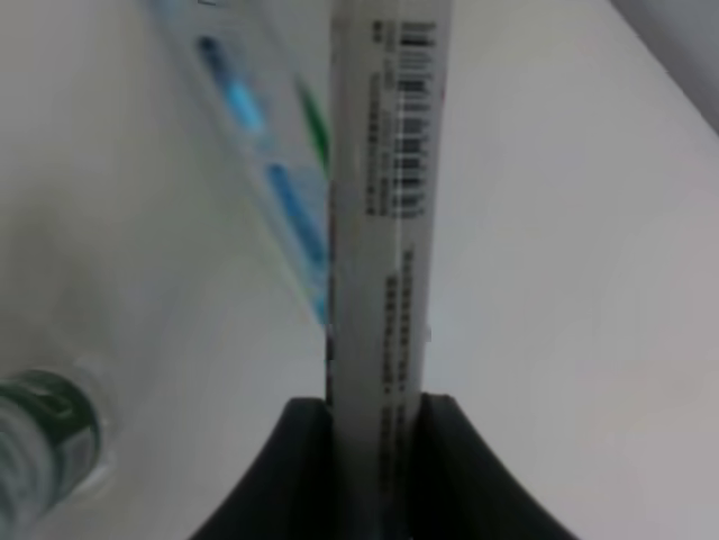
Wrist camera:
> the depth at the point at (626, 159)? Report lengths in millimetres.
about 361 millimetres
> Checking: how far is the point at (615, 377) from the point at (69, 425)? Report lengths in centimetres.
about 26.7 centimetres
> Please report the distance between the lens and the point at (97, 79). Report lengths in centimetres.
about 34.6 centimetres
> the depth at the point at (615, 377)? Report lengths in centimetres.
about 36.1 centimetres
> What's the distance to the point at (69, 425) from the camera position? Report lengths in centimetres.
about 30.0 centimetres
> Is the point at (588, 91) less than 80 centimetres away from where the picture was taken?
yep
